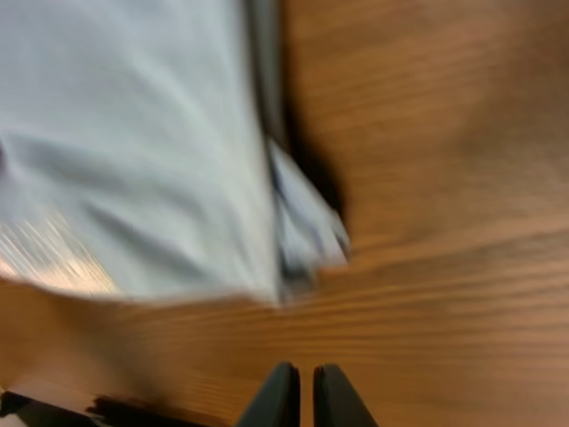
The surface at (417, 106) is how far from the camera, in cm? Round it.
Approximately 16cm.
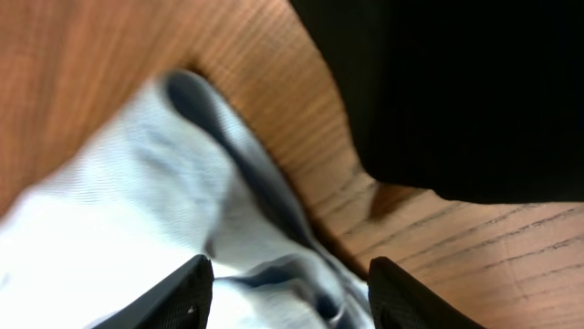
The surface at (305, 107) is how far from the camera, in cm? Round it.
Approximately 8cm.
